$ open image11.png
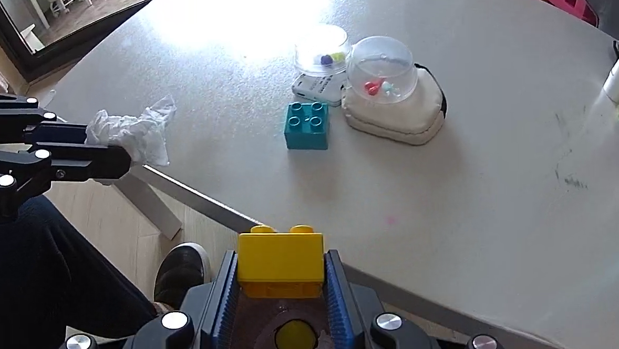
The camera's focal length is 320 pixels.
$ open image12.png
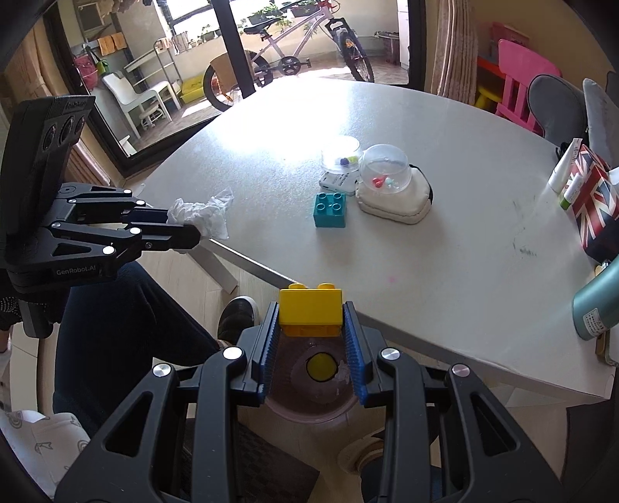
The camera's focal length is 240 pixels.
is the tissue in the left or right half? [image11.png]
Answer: left
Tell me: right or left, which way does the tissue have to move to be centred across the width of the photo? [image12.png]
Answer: right
